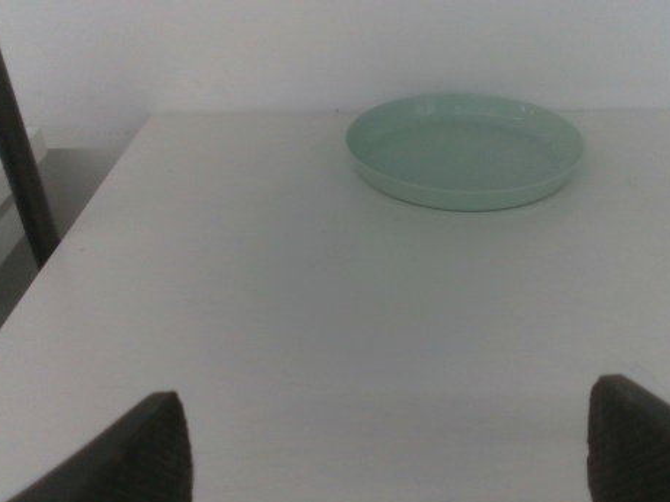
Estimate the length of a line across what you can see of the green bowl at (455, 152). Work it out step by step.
True span ≈ 18.1 cm
Opposite edges: (350, 152), (582, 152)
Span in pixels = 582 - 350 = 232 px
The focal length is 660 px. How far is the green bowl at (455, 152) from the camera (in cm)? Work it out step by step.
Distance from the camera = focal length · true span / span in pixels = 660 · 18.1 / 232 = 51.5 cm
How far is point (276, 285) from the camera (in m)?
0.40
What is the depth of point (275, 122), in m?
0.61
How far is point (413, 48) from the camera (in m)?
0.59
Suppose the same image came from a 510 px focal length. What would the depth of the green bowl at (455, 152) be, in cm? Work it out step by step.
Distance from the camera = focal length · true span / span in pixels = 510 · 18.1 / 232 = 39.8 cm
